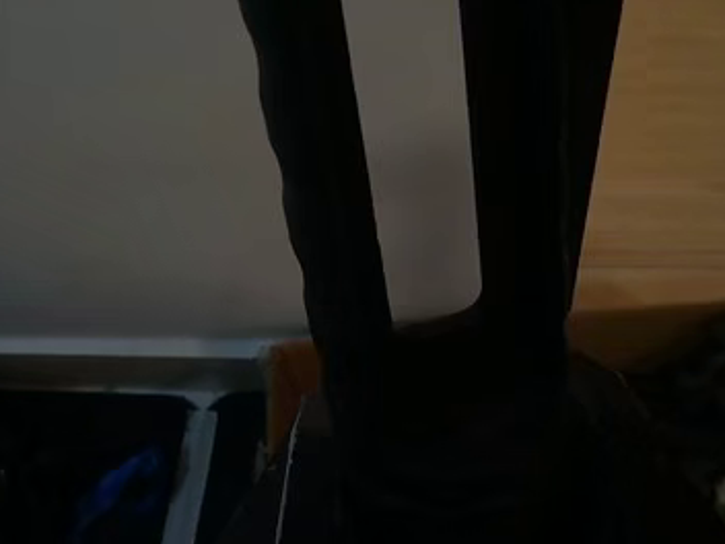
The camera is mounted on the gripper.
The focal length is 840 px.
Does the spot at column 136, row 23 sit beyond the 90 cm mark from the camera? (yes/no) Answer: no
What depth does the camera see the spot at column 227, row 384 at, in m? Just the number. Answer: 0.797
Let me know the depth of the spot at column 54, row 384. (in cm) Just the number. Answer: 82.0
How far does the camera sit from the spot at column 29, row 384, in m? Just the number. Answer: 0.819
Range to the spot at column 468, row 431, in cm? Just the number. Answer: 7.2
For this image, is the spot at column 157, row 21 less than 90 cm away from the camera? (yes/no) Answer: yes
